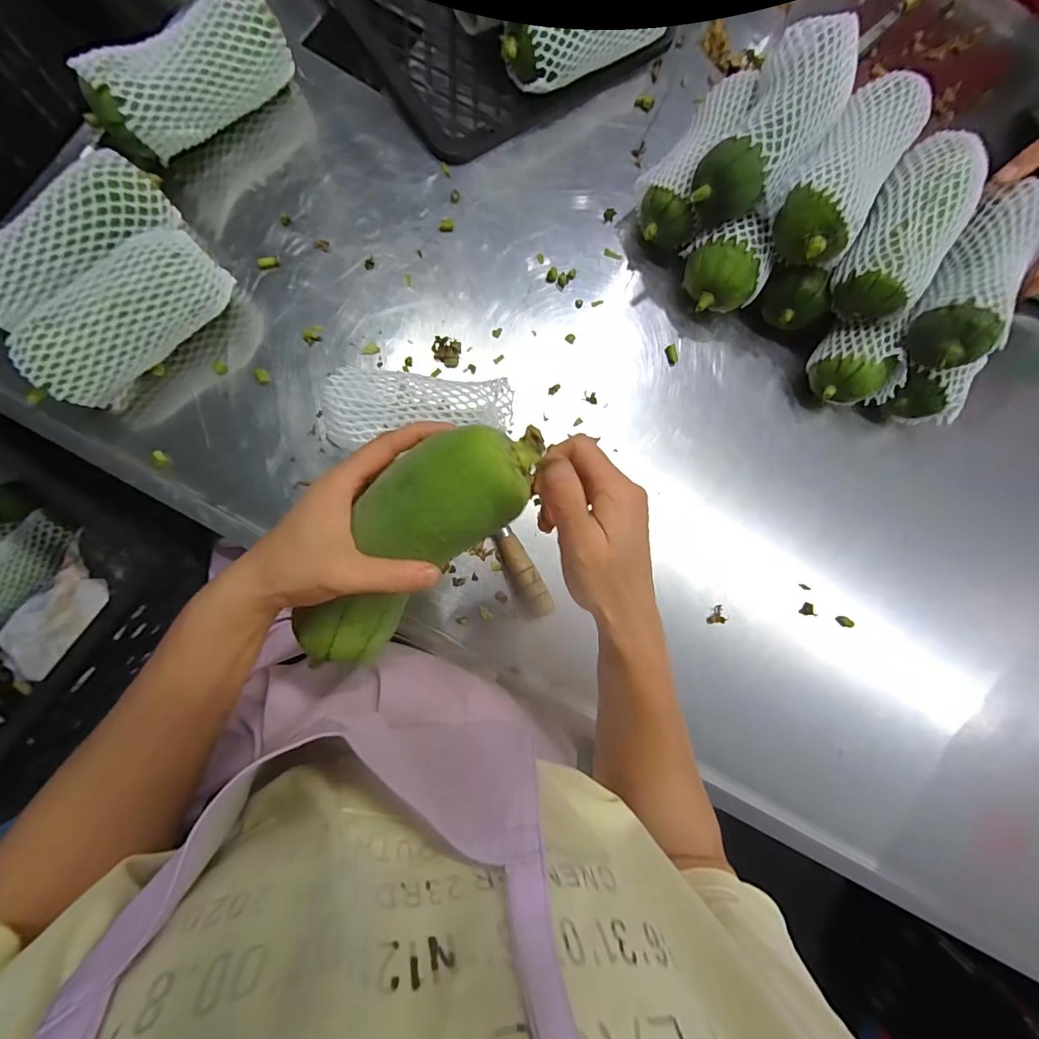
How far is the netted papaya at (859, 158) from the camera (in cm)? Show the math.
Endpoints: (908, 71), (788, 265)
True size ≈ 22.2 cm
Size in the image = √((908 − 788)² + (265 − 71)²) = 228 px
Focal length ≈ 460 px
Distance = focal length × true size ÷ size in the image = 460 × 22.2 ÷ 228 = 44.8 cm
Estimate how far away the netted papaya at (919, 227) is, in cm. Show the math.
Endpoints: (971, 132), (851, 323)
True size ≈ 22.0 cm
Size in the image = √((971 − 851)² + (323 − 132)²) = 226 px
Distance = focal length × true size ÷ size in the image = 460 × 22.0 ÷ 226 = 44.8 cm
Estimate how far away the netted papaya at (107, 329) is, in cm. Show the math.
Endpoints: (37, 388), (198, 243)
True size ≈ 20.2 cm
Size in the image = √((198 − 37)² + (388 − 243)²) = 217 px
Distance = focal length × true size ÷ size in the image = 460 × 20.2 ÷ 217 = 42.8 cm
